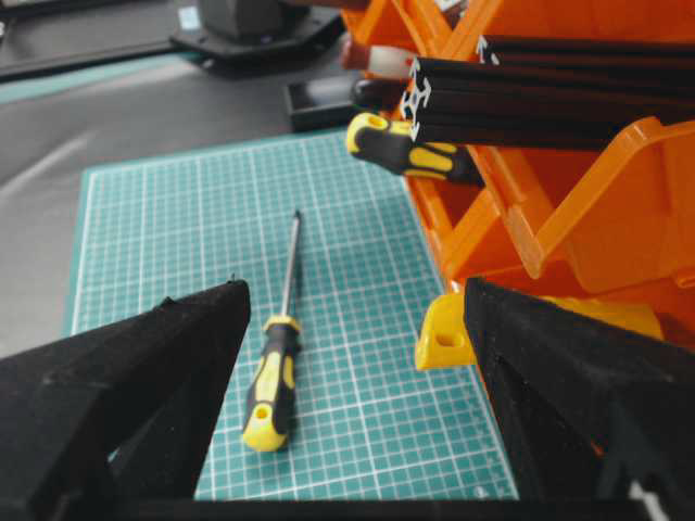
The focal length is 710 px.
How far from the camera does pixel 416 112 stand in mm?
225

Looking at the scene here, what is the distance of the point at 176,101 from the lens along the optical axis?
65.8cm

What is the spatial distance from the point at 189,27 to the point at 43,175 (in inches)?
8.89

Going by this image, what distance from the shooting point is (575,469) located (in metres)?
0.117

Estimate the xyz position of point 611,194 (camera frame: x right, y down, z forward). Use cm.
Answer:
(7.5, -2.1, 19.6)

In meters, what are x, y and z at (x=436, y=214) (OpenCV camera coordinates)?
(0.047, -0.028, 0.355)

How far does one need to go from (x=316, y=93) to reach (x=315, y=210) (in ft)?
0.429

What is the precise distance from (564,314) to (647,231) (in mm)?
112

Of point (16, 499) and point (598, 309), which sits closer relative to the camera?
point (16, 499)

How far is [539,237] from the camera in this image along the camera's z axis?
0.213m

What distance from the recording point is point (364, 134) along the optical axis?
358 millimetres

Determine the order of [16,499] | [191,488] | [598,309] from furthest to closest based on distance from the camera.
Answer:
[598,309] → [191,488] → [16,499]

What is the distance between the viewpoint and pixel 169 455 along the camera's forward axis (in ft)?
0.390

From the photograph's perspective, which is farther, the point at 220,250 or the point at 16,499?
the point at 220,250

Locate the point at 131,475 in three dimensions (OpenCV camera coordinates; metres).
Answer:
(-0.035, 0.034, 0.116)

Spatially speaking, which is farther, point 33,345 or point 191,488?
point 33,345

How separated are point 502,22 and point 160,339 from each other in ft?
0.655

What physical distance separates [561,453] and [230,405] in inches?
13.81

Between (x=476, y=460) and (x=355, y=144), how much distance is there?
199 millimetres

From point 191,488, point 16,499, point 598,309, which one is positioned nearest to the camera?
point 16,499

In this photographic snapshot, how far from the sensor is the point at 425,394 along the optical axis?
1.466 feet

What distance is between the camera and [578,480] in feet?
0.379

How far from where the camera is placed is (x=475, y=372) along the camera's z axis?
0.455 m
